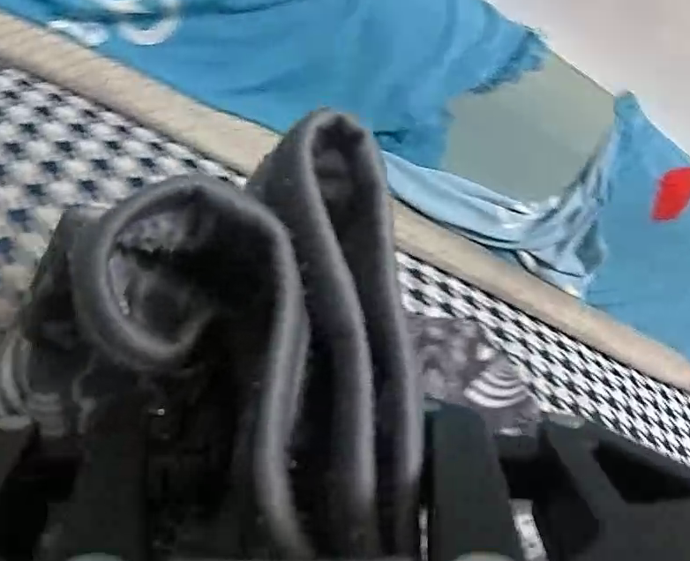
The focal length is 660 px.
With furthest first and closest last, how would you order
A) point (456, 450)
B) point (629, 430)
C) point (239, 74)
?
point (629, 430), point (239, 74), point (456, 450)

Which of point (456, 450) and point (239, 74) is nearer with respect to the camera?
point (456, 450)

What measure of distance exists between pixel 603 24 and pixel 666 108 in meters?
0.12

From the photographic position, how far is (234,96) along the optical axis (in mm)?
444

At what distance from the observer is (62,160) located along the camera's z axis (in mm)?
355

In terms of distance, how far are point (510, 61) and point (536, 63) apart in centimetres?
2.1

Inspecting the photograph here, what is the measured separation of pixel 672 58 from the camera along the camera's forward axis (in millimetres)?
550

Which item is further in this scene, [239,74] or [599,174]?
[599,174]

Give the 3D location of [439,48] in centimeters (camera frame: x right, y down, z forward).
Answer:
(7.1, -16.7, 45.3)

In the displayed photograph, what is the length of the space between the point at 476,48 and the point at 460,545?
44.6 cm

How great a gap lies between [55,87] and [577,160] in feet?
1.33

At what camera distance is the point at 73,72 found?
1.300 ft

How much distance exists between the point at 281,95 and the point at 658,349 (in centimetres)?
43.6

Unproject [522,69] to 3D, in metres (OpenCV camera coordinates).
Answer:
(0.135, -0.155, 0.463)

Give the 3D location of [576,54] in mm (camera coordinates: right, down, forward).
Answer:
(213, -200, 547)

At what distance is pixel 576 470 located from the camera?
82mm

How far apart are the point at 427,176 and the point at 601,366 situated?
231mm

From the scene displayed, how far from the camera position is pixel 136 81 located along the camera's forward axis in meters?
0.41

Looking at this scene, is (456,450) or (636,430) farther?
(636,430)

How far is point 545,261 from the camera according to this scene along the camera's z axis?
0.54m

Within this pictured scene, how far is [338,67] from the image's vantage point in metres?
0.45

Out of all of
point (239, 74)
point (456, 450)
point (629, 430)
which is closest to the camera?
point (456, 450)

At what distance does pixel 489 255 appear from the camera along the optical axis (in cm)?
51.7
